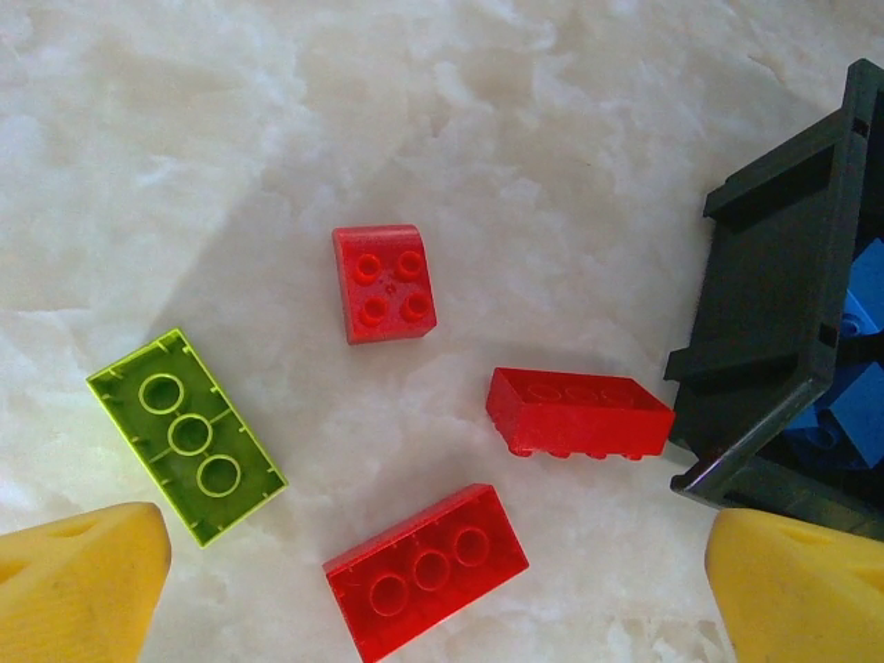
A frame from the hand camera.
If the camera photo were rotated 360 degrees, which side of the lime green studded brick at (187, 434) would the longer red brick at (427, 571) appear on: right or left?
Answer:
right
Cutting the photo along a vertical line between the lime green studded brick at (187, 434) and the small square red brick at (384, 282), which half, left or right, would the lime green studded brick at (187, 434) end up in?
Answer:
left
